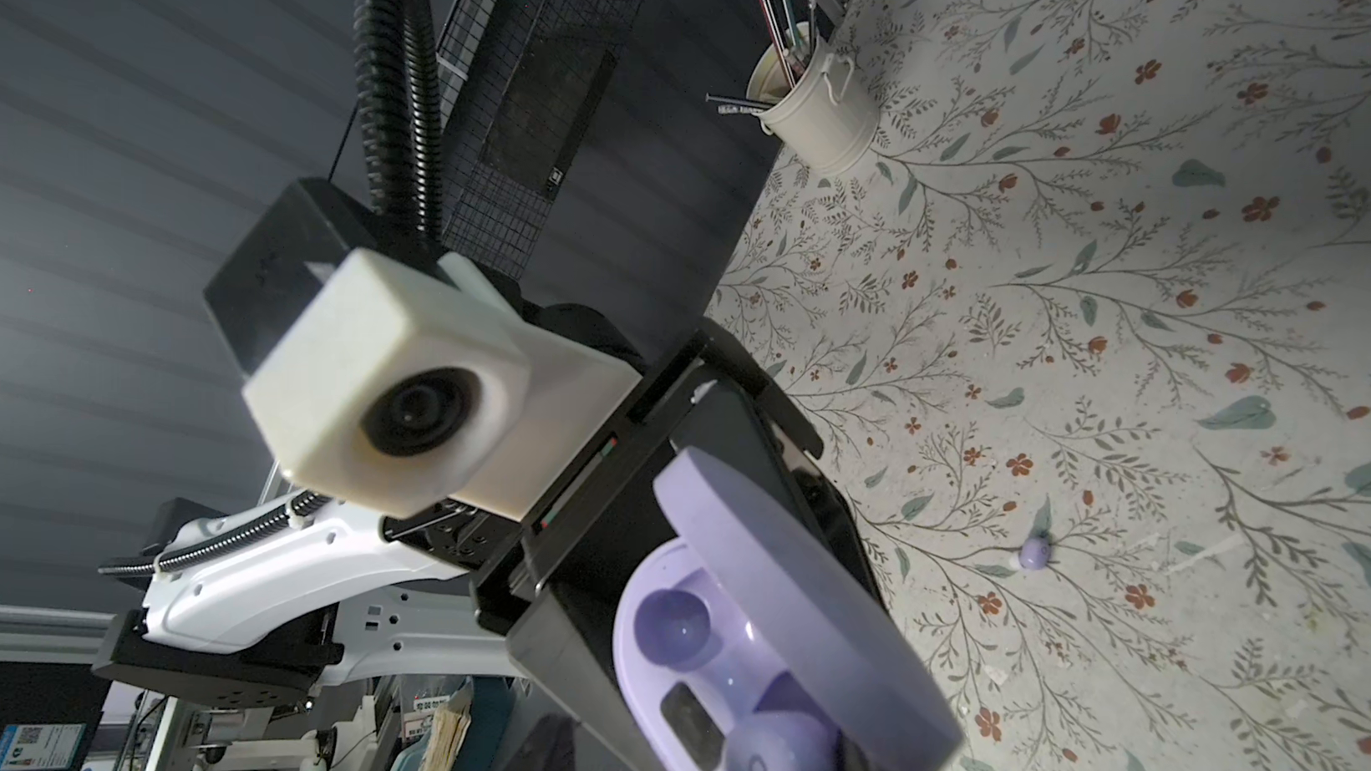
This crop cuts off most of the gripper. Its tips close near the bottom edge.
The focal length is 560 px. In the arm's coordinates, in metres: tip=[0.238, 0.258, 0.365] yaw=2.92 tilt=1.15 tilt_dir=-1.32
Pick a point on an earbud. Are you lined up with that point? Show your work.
Earbud: at (777, 744)
Where the gripper would land if lowered vertically: (736, 748)
Offset right in the image ≈ 0.008 m
Offset up in the image ≈ 0.001 m
Image right, in the arm's axes = (cos(yaw), sin(yaw)) = (cos(2.92), sin(2.92)) = (-0.976, 0.220)
Image up, in the arm's axes = (-sin(yaw), cos(yaw)) = (-0.220, -0.976)
Move = offset right × image right + offset up × image up = 0.008 × (-0.976, 0.220) + 0.001 × (-0.220, -0.976) = (-0.008, 0.001) m
Target = tip + move = (0.238, 0.258) + (-0.008, 0.001) = (0.230, 0.259) m
Distance to move = √((-0.008)² + 0.001²) = 0.008 m
Lined up (within 0.02 m)? 0.008 < 0.02, so yes
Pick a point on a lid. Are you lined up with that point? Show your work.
Lid: at (845, 651)
Where the gripper would land if lowered vertically: (736, 748)
Offset right in the image ≈ 0.029 m
Offset up in the image ≈ 0.013 m
Image right, in the arm's axes = (cos(yaw), sin(yaw)) = (cos(2.92), sin(2.92)) = (-0.976, 0.220)
Image up, in the arm's axes = (-sin(yaw), cos(yaw)) = (-0.220, -0.976)
Move = offset right × image right + offset up × image up = 0.029 × (-0.976, 0.220) + 0.013 × (-0.220, -0.976) = (-0.031, -0.006) m
Target = tip + move = (0.238, 0.258) + (-0.031, -0.006) = (0.207, 0.252) m
Distance to move = √((-0.031)² + (-0.006)²) = 0.032 m
Lined up (within 0.02 m)? 0.032 ≥ 0.02, so no
